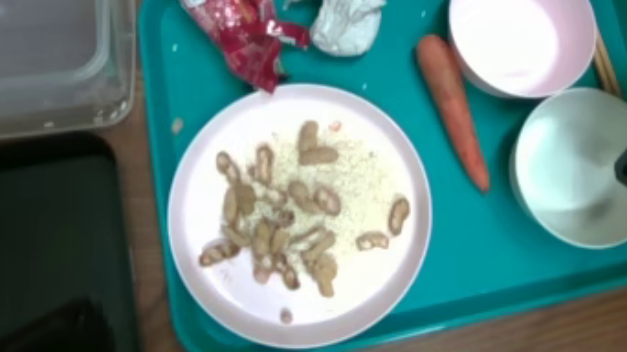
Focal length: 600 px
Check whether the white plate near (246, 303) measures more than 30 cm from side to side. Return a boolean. False
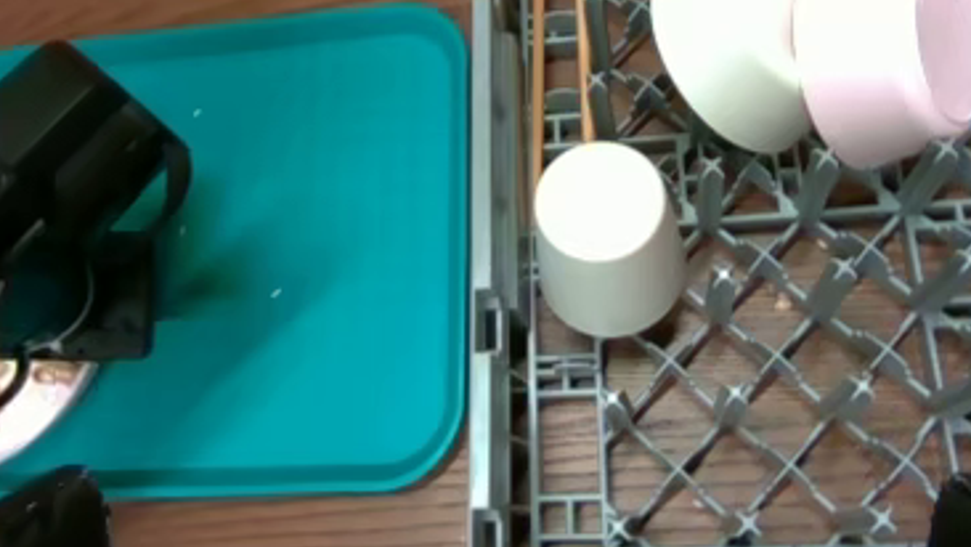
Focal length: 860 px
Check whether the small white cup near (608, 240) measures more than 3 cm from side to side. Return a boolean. True
